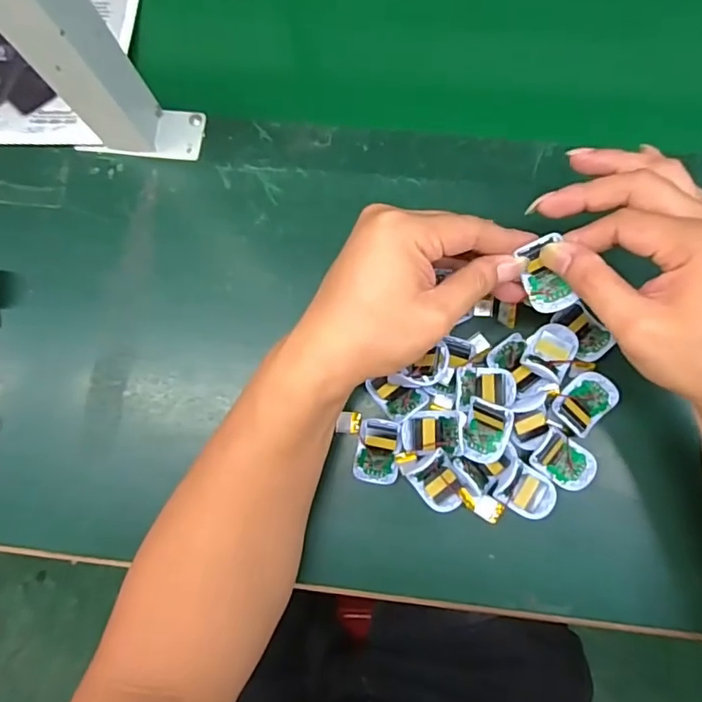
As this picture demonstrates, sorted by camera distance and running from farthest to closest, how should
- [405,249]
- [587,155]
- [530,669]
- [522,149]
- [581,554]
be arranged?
[530,669], [522,149], [581,554], [587,155], [405,249]

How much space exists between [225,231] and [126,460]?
7.10 inches

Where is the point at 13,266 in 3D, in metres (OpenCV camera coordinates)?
(-0.256, -0.064, 0.424)

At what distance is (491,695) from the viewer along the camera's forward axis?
456 millimetres

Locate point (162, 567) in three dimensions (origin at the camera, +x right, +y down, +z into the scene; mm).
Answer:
(-106, 121, 313)

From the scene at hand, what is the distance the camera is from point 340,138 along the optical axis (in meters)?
0.420

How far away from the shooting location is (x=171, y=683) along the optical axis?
30.7cm

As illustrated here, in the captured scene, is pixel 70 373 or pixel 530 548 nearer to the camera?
pixel 530 548

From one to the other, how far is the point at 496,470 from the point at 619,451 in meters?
0.083

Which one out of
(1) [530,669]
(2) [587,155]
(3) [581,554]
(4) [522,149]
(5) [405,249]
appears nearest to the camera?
(5) [405,249]

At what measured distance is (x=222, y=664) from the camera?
32.1cm

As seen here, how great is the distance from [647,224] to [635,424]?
15.1 cm

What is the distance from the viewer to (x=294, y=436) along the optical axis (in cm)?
30.4

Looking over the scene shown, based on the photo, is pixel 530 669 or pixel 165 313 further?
pixel 530 669

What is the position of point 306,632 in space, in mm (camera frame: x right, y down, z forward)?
(-42, 270, 534)

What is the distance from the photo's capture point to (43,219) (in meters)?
0.425

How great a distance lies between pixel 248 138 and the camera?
1.389 feet

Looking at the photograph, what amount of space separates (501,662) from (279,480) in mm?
293

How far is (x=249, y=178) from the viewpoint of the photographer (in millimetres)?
420

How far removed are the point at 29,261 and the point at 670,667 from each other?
49.66 inches

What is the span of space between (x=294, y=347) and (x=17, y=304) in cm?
25.0

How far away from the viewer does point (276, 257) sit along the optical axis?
1.354 feet

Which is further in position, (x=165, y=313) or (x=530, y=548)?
(x=165, y=313)
